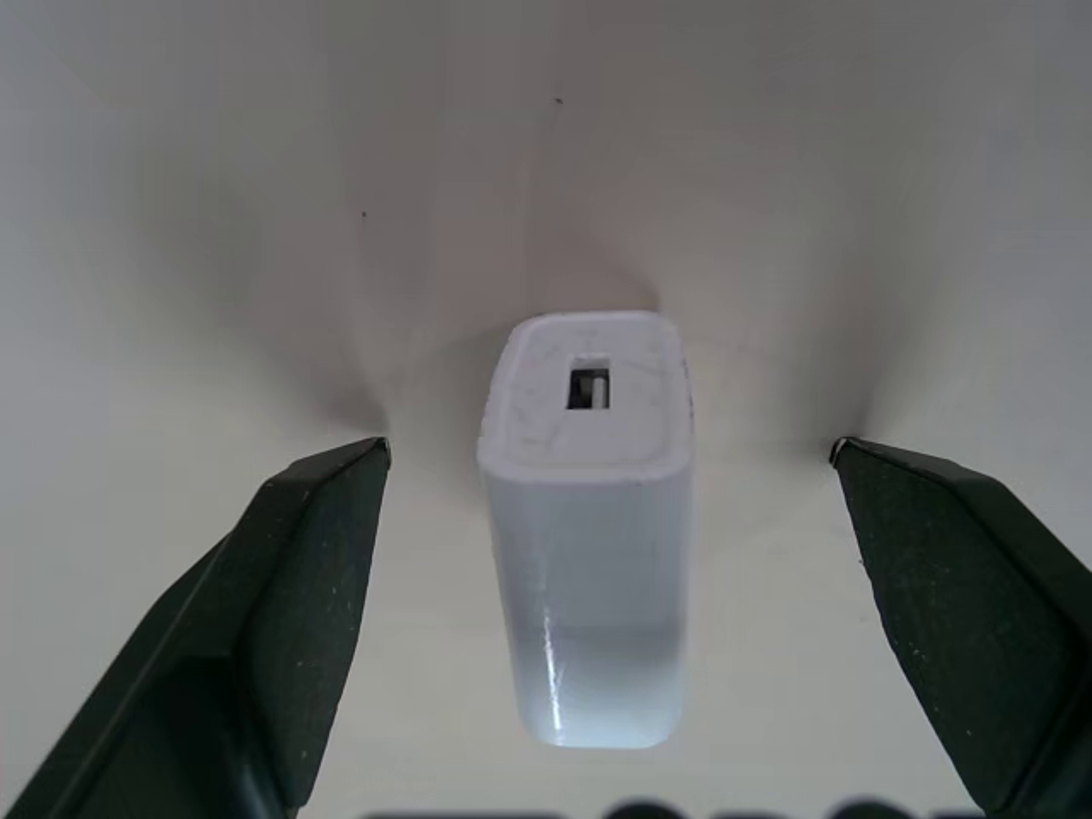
Prompt: What depth does the camera see the white charger at, in metres?
Response: 0.074 metres

Prompt: How wide is the white charger from the gripper's point of view, in metres?
Response: 0.023 metres

Prompt: What size is the white charger along its longest edge, in metres?
Response: 0.060 metres

